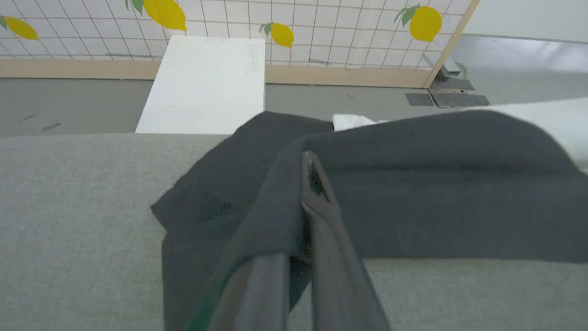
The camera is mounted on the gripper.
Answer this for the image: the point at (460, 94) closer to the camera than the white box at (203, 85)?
nope

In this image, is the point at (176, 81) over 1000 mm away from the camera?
nope

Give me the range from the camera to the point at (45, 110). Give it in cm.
66.0 cm

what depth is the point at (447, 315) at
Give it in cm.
15.6 cm

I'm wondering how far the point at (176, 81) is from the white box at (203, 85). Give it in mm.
57 mm

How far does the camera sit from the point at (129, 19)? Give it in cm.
58.0 cm

